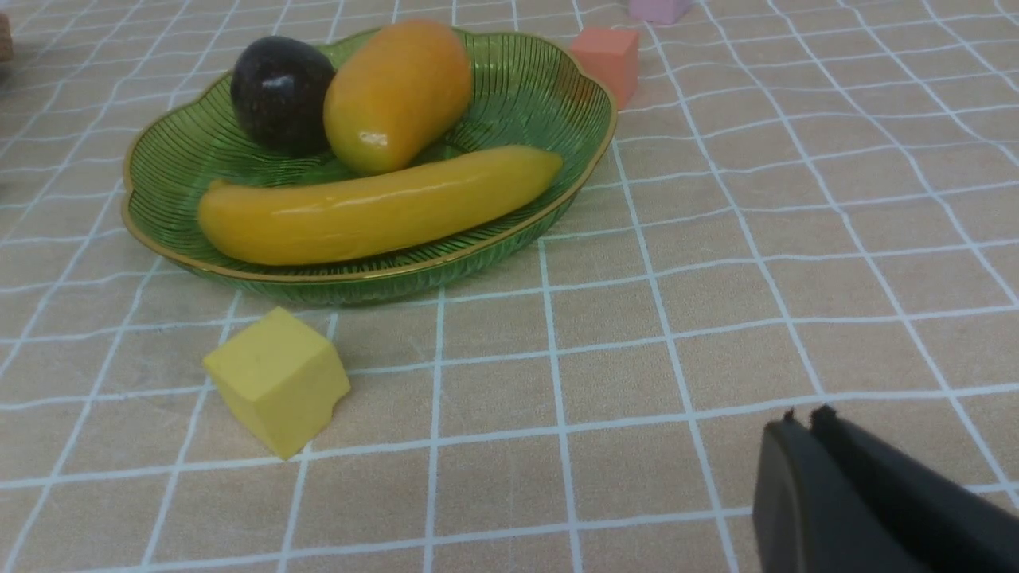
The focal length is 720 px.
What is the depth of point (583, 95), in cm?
39.4
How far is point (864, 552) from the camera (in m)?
0.08
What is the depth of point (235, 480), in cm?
26.8
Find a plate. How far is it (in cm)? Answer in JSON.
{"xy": [543, 106], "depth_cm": 42.4}
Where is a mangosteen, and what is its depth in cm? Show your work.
Pixel: (284, 72)
Endpoints: (276, 151), (287, 38)
Span in the image = √((287 - 276)² + (151 - 38)²) = 114 px
Actual span ≈ 6.0 cm
Depth = focal length · actual span / span in the image = 720 · 6.0 / 114 = 37.9 cm
